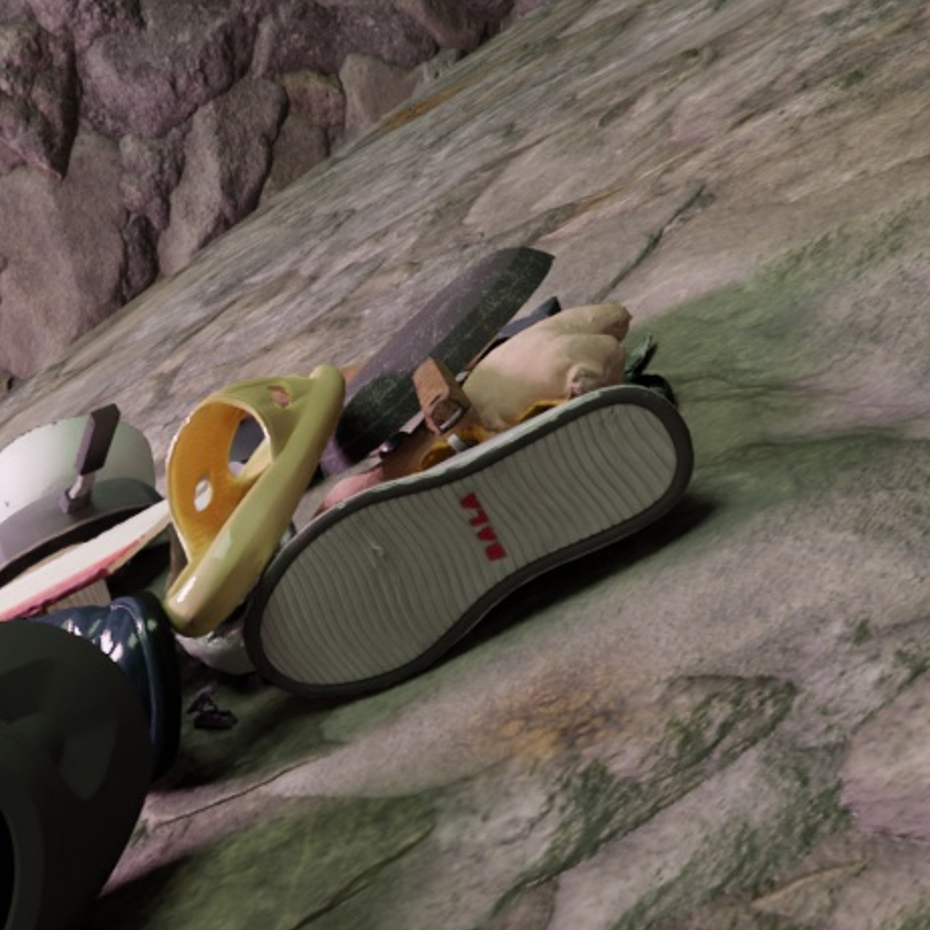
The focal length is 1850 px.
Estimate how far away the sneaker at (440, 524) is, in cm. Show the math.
Edges: (247, 655), (690, 433)
Real size across the view ≈ 26.8 cm
Size in the image = sqrt((690 - 247)^2 + (655 - 433)^2) = 496 px
Distance from the camera = focal length * real size / size in the image = 1850 * 26.8 / 496 = 100.0 cm
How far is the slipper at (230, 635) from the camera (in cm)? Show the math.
Edges: (298, 494), (234, 680)
Real size across the view ≈ 12.7 cm
Size in the image = sqrt((298 - 234)^2 + (680 - 494)^2) = 197 px
Distance from the camera = focal length * real size / size in the image = 1850 * 12.7 / 197 = 119.3 cm
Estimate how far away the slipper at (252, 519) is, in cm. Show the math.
Edges: (319, 366), (190, 638)
Real size across the view ≈ 17.7 cm
Size in the image = sqrt((319 - 190)^2 + (638 - 366)^2) = 301 px
Distance from the camera = focal length * real size / size in the image = 1850 * 17.7 / 301 = 108.8 cm
